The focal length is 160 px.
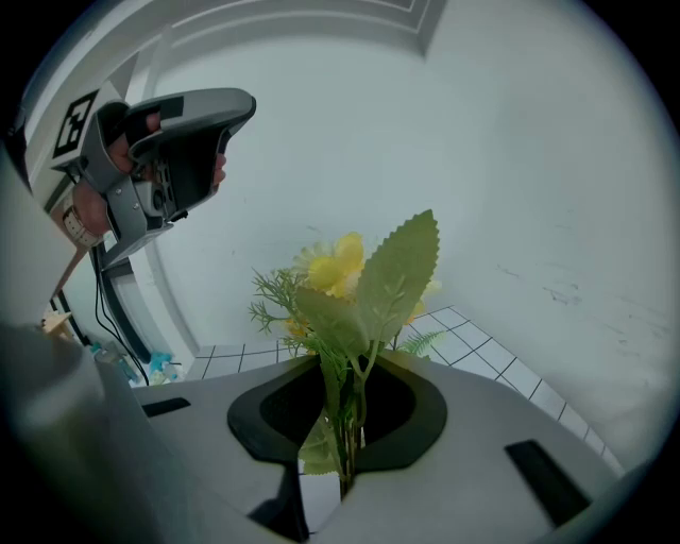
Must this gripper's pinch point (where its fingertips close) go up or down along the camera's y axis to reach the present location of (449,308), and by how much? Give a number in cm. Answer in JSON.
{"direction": "down", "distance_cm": 5.4}

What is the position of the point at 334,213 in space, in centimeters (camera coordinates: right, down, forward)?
(-2.3, -16.5, 43.8)

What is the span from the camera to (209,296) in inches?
17.92

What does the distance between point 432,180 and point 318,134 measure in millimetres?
378

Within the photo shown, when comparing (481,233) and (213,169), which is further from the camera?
(481,233)

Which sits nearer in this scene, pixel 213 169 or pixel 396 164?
pixel 213 169

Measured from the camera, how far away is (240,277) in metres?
0.454

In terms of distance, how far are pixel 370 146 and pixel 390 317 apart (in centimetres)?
48.7

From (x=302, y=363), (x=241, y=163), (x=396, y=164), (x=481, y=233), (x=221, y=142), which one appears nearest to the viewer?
(x=302, y=363)

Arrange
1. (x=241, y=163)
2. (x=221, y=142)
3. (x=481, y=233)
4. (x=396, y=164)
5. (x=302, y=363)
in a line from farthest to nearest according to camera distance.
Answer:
(x=481, y=233) > (x=396, y=164) > (x=241, y=163) > (x=221, y=142) > (x=302, y=363)

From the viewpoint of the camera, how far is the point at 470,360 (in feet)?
0.840

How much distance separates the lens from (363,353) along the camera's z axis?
87 mm

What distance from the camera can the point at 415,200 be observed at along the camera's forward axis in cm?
46.0

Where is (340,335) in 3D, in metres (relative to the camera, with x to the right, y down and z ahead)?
(-0.001, 0.037, 0.089)

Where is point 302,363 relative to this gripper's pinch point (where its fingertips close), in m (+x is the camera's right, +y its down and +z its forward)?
(-0.016, 0.000, -0.023)

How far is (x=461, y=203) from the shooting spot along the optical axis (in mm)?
477

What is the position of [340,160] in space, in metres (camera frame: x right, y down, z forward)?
(-0.004, -0.303, 0.390)

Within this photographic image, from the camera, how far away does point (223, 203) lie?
1.229 feet

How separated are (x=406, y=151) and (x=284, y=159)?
0.358 m

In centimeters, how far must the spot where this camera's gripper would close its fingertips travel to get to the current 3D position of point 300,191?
41.5

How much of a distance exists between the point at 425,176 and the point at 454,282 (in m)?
0.413

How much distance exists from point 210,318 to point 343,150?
70.8cm

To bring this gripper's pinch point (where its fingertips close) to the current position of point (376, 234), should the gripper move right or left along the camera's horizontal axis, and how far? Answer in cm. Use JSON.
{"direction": "right", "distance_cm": 11.3}

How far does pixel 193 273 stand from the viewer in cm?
42.0

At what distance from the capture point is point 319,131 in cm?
35.1

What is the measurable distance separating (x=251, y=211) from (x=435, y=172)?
1.897 feet

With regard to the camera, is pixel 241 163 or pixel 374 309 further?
pixel 241 163
